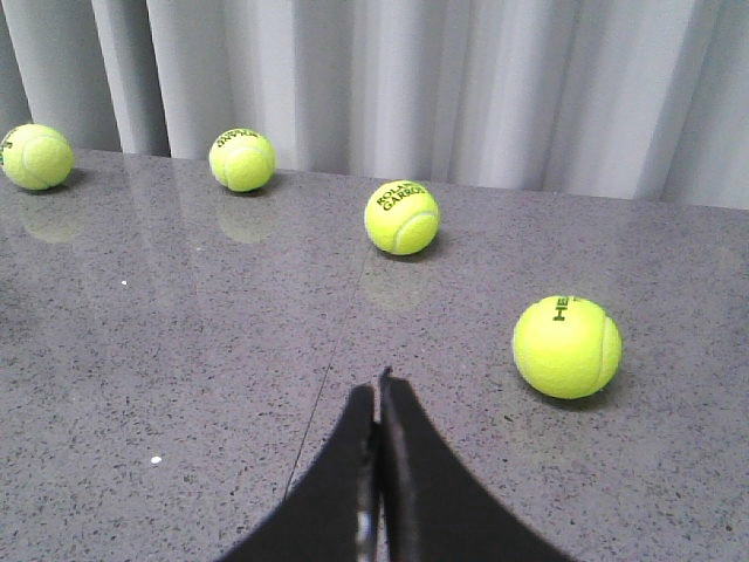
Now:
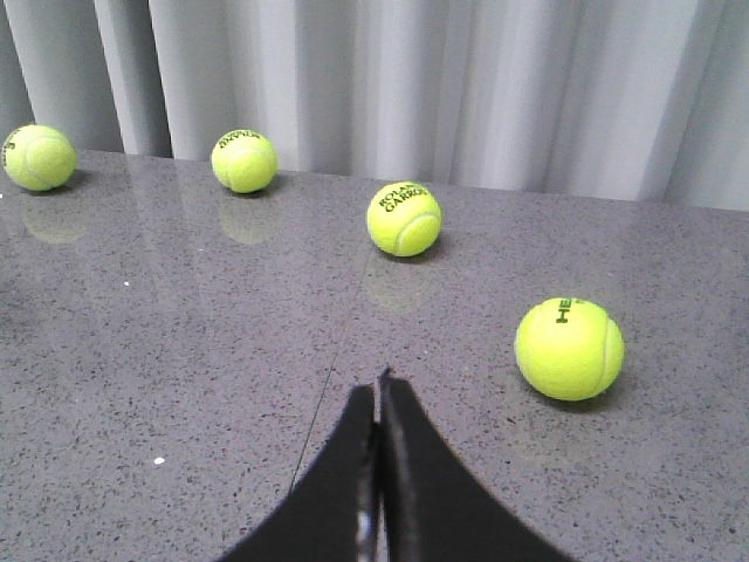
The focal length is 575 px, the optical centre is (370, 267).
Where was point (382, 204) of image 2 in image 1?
[379, 202]
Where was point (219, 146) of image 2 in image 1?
[217, 145]
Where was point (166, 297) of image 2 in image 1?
[164, 297]
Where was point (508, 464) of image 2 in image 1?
[505, 462]
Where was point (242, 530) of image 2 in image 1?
[239, 529]
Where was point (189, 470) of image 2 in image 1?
[185, 469]
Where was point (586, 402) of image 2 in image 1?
[583, 400]
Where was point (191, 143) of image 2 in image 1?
[189, 142]
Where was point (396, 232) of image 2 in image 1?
[393, 231]
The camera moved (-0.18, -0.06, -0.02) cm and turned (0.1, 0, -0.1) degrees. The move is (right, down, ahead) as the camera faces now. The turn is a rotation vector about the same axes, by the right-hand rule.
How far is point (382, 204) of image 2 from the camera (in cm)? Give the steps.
Match in image 1: (379, 202)
Lens distortion: small
With the camera's turn undone = (379, 202) rotated by (-0.1, 0, 0.1) degrees = (379, 203)
Shift in x = 379 - 382 = -3 px, too small to triangulate
Estimated depth ≈ 50.5 cm
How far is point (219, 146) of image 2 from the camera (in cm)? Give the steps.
Match in image 1: (217, 145)
Lens distortion: small
With the camera's turn undone = (217, 145) rotated by (-0.1, 0, 0.1) degrees = (217, 146)
Shift in x = 217 - 219 = -2 px, too small to triangulate
Estimated depth ≈ 60.6 cm
